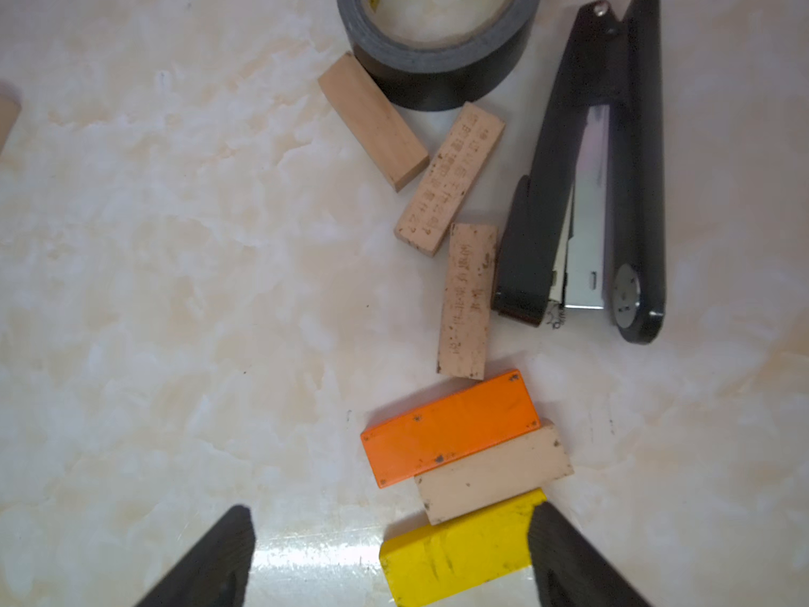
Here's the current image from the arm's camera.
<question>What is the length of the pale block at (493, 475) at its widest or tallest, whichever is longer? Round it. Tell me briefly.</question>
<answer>Roughly 0.08 meters.</answer>
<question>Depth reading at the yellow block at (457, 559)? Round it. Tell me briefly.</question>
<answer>Around 0.18 meters.</answer>
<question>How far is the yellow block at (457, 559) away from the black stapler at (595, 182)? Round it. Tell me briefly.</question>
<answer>I get 0.19 meters.</answer>
